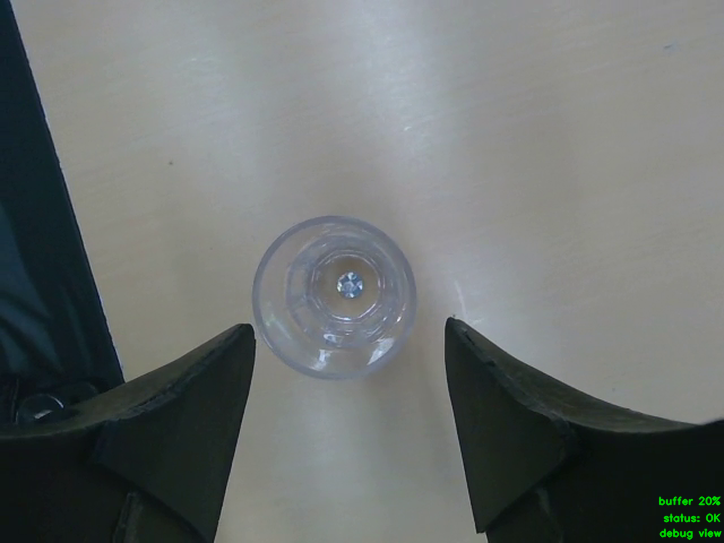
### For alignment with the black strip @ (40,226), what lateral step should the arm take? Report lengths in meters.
left: 0.176 metres

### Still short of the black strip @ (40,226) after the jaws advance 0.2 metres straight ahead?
nope

